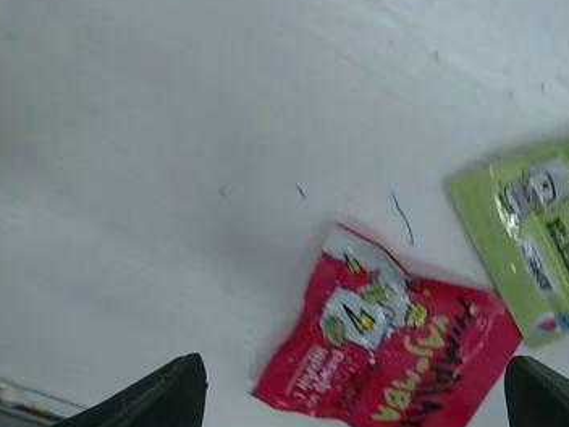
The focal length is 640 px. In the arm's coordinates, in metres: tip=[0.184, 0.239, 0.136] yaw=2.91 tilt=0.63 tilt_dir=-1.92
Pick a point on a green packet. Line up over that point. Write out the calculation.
Green packet: at (564, 220)
Where the gripper would land: (332, 269)
Offset right in the image ≈ 0.097 m
Offset up in the image ≈ 0.020 m
Image right, in the arm's axes = (cos(yaw), sin(yaw)) = (cos(2.91), sin(2.91)) = (-0.973, 0.230)
Image up, in the arm's axes = (-sin(yaw), cos(yaw)) = (-0.230, -0.973)
Move = offset right × image right + offset up × image up = 0.097 × (-0.973, 0.230) + 0.020 × (-0.230, -0.973) = (-0.099, 0.003) m
Target = tip + move = (0.184, 0.239) + (-0.099, 0.003) = (0.085, 0.242) m
Distance to move = √((-0.099)² + 0.003²) = 0.099 m
Lined up already (within 0.02 m)? 0.099 ≥ 0.02, so no
